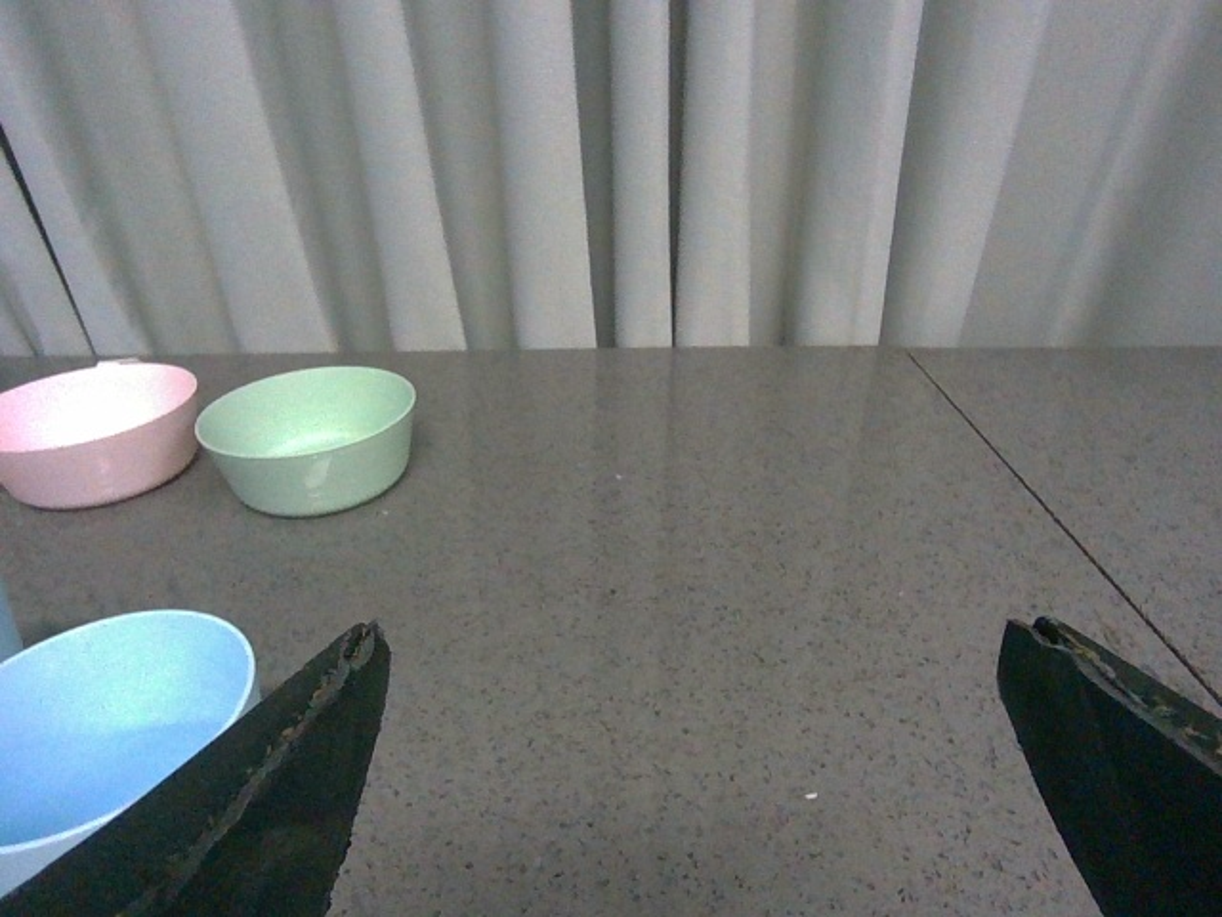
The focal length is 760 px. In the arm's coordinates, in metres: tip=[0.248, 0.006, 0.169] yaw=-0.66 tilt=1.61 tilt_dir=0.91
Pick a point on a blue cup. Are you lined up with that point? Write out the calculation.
Blue cup: pixel (105, 719)
Spot straight below the gripper: below the picture
Offset right in the picture ≈ -0.163 m
Offset up in the picture ≈ 0.084 m
Picture right, in the arm's axes = (cos(yaw), sin(yaw)) = (cos(-0.66), sin(-0.66)) = (0.790, -0.613)
Picture up, in the arm's axes = (-sin(yaw), cos(yaw)) = (0.613, 0.790)
Move = offset right × picture right + offset up × picture up = -0.163 × (0.790, -0.613) + 0.084 × (0.613, 0.790) = (-0.077, 0.166) m
Target = tip + move = (0.248, 0.006) + (-0.077, 0.166) = (0.171, 0.172) m
Length of the move = √((-0.077)² + 0.166²) = 0.183 m
Lined up (within 0.02 m)? 0.183 ≥ 0.02, so no
